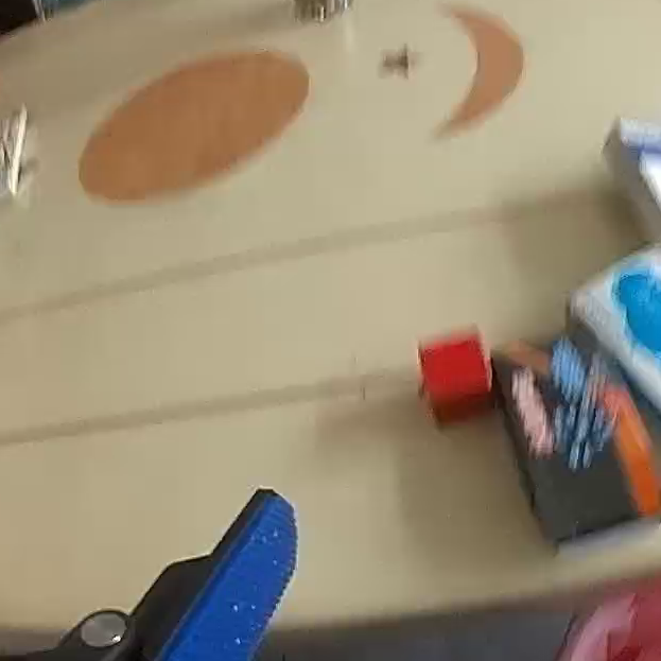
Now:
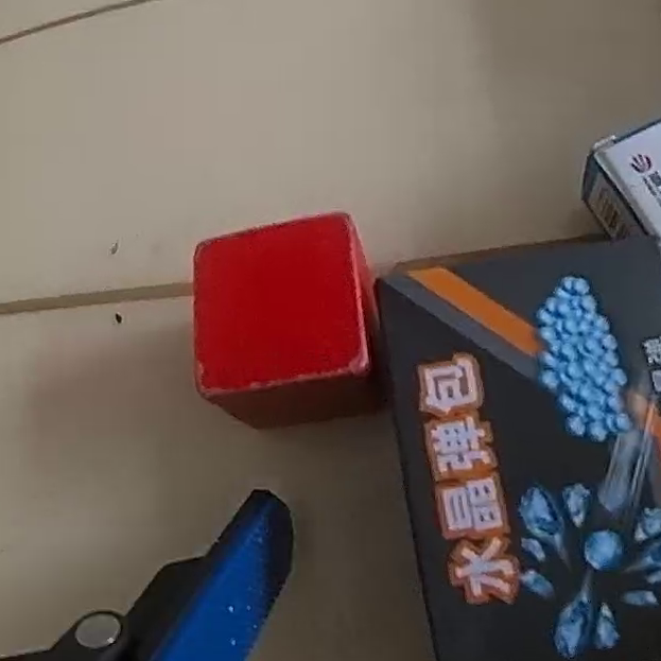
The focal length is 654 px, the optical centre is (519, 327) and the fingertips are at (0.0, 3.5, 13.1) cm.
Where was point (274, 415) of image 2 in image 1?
[454, 414]
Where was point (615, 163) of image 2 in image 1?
[576, 298]
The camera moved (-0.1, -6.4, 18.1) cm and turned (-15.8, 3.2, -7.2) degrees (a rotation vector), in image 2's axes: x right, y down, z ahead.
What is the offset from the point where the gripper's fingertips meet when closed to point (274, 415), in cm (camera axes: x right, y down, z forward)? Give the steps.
Same point in image 1: (454, 414)
Lens distortion: noticeable, but triangulation still works here
Corrected for the turn = (454, 414) rotated by (15.8, -3.2, 7.2) degrees = (417, 222)
Disparity in y = 222 - 415 = -193 px
Pixels from centre = 222 - 327 = -105 px
Depth = (focal length × move down - pixels from centre × move ahead) / disparity = (654 × (-6.4) - (-105) × 18.1) / (-193) = (-4185.6 - (-1900.5)) / (-193) = -2285.1 / (-193) = 11.8 cm
Right of the camera ≈ -4.7 cm
Down from the camera ≈ 1.7 cm
From the fingertips = (right, down, depth) - fingertips = (-4.7, 1.7, 11.8) - (0.0, 3.5, 13.1) = (-4.7, -1.8, -1.3) cm
If I closed now, would that point be between the fingertips? no
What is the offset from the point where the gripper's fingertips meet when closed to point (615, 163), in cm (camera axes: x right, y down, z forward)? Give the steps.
Same point in image 1: (576, 298)
Lens distortion: small
Corrected for the turn = (576, 298) rotated by (15.8, -3.2, 7.2) degrees = (556, 117)
Disparity in x = 556 - 615 = -59 px
Pixels from centre = 556 - 519 = 37 px
Depth = (focal length × move right - pixels from centre × move ahead) / disparity = (654 × (-0.1) - 37 × 18.1) / (-59) = (-65.4 - 669.7) / (-59) = -735.1 / (-59) = 12.5 cm
Right of the camera = (x - centre x) × depth / focal length = (615 - 519) × 12.5 / 654 = 1.8 cm
Down from the camera = (y - centre y) × depth / focal length = (163 - 327) × 12.5 / 654 = -3.1 cm
From the fingertips = (right, down, depth) - fingertips = (1.8, -3.1, 12.5) - (0.0, 3.5, 13.1) = (1.8, -6.6, -0.6) cm
If I closed now, would that point be between the fingertips? no
